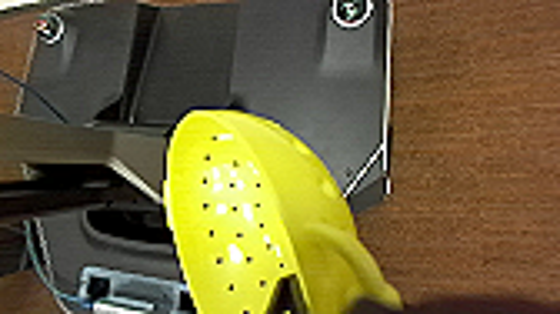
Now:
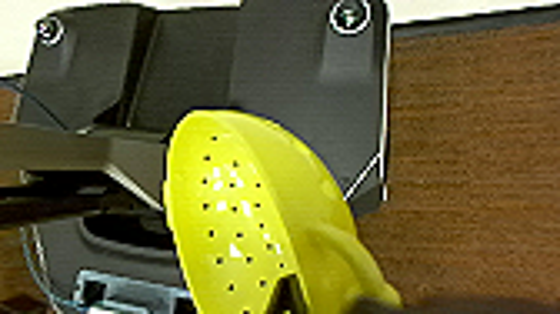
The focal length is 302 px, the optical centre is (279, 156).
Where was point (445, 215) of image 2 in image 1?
[449, 209]
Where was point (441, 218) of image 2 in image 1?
[446, 212]
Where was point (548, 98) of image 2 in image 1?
out of view
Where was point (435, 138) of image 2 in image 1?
[440, 133]
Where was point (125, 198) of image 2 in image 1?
moved
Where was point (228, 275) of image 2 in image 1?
moved
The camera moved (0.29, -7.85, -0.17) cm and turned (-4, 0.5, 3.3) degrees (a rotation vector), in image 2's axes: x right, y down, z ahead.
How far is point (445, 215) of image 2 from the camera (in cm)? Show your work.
Same point in image 1: (449, 209)
Lens distortion: small
With the camera's turn undone = (449, 209) rotated by (4, -0.5, -3.3) degrees = (446, 178)
Parallax in y = 178 - 215 = -37 px
Pixels from centre = 178 - 156 = 22 px
Depth = (focal length * move down - pixels from centre * move ahead) / parallax = (302 * (-7.85) - 22 * (-0.17)) / (-37) = (-2370.7 - (-3.74)) / (-37) = -2366.96 / (-37) = 64.0 cm
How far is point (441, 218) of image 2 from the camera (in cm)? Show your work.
Same point in image 1: (446, 212)
Lens distortion: small
With the camera's turn undone = (446, 212) rotated by (4, -0.5, -3.3) degrees = (443, 181)
Parallax in y = 181 - 218 = -37 px
Pixels from centre = 181 - 156 = 25 px
Depth = (focal length * move down - pixels from centre * move ahead) / parallax = (302 * (-7.85) - 25 * (-0.17)) / (-37) = (-2370.7 - (-4.25)) / (-37) = -2366.45 / (-37) = 64.0 cm
